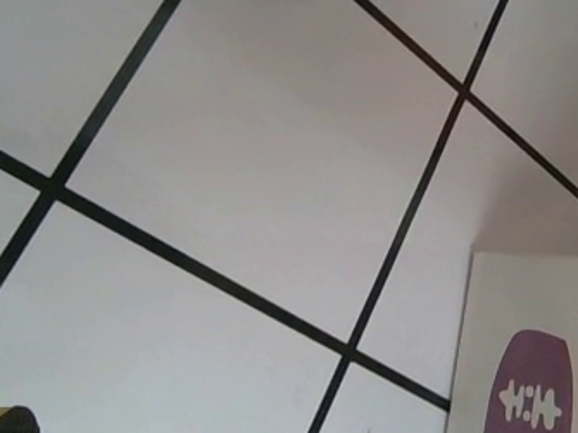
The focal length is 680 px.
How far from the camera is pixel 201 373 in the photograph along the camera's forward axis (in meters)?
0.192

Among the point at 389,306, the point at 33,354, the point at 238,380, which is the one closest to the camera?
the point at 33,354

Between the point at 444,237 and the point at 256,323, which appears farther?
the point at 444,237

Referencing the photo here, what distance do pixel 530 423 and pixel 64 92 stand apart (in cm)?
16.1

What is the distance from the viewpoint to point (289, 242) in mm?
205

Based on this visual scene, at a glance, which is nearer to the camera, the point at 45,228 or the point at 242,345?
the point at 45,228

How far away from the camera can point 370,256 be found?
21.8 cm

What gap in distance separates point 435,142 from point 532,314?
0.217 ft

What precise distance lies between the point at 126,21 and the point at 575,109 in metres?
0.180

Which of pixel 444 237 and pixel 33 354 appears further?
pixel 444 237

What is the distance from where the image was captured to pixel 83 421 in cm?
17.7

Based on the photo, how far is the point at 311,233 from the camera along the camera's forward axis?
0.208 metres

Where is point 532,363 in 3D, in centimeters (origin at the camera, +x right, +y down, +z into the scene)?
(7.5, 4.5, 20.5)

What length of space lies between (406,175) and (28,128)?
115mm

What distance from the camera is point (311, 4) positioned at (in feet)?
0.684

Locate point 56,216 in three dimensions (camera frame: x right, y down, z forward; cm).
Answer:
(-5.7, 0.0, 17.4)

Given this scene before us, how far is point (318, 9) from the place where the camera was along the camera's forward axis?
0.210 metres

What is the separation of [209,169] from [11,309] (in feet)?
0.199

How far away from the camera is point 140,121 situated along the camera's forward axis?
0.184 m

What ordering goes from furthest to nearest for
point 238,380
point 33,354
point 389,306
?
point 389,306 > point 238,380 > point 33,354

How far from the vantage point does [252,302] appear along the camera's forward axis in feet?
0.653

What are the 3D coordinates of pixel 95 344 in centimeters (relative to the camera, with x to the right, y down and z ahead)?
(-4.8, 3.2, 17.9)
